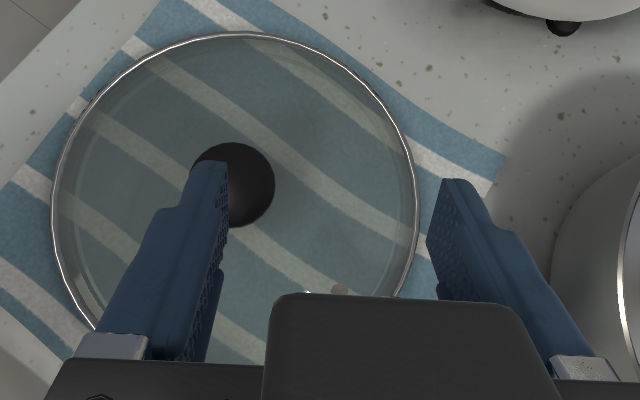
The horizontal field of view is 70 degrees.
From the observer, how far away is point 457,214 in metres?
0.137

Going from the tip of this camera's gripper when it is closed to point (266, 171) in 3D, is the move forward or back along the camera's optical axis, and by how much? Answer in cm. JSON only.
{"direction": "forward", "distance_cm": 5.8}

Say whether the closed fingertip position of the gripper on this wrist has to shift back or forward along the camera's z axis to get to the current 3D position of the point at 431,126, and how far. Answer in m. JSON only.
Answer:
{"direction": "forward", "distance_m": 0.126}

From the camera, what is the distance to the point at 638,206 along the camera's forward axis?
28.1cm

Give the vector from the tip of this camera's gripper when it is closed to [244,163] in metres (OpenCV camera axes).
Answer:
(-0.040, -0.019, 0.056)

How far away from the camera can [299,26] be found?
28.9 cm

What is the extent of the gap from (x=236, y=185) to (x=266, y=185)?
1.4 cm

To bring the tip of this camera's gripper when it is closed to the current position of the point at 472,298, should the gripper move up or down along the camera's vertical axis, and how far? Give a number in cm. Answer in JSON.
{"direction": "down", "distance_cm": 2.5}

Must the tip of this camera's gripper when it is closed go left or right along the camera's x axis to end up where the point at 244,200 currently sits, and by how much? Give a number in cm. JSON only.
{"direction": "left", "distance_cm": 3.9}

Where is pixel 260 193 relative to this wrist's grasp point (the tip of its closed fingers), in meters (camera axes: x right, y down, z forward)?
(-0.032, -0.004, 0.055)

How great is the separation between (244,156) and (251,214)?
28 mm

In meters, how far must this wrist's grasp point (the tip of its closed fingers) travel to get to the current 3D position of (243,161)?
0.072

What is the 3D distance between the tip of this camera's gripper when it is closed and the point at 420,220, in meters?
0.129

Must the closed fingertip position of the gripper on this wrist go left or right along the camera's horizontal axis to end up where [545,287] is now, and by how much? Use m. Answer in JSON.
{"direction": "right", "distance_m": 0.050}

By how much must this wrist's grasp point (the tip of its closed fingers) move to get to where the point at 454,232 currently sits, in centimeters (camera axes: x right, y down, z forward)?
(3.4, 0.8, -2.8)

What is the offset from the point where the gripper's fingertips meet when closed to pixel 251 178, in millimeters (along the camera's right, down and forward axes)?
(-36, -11, 54)

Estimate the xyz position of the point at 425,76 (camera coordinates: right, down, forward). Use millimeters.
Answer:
(68, -79, 291)

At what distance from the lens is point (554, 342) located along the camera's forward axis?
0.094 meters

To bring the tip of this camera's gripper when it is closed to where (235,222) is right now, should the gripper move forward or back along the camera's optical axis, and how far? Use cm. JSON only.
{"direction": "forward", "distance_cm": 5.3}
